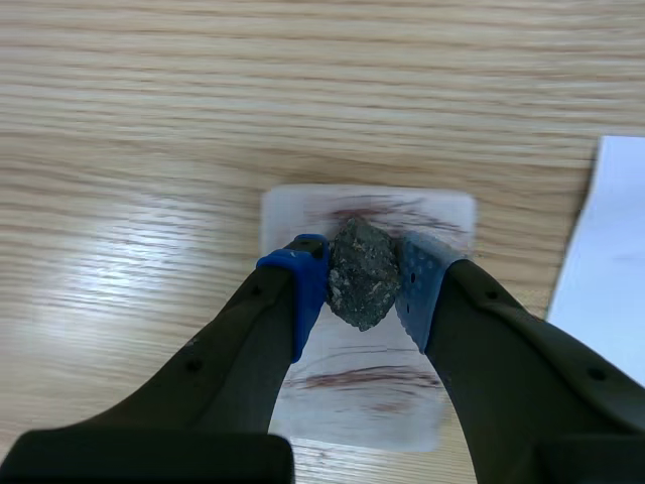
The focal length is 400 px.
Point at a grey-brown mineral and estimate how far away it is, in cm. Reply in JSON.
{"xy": [361, 264], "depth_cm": 12.9}
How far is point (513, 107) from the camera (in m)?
0.112
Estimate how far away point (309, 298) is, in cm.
12.2
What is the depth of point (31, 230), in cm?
15.6
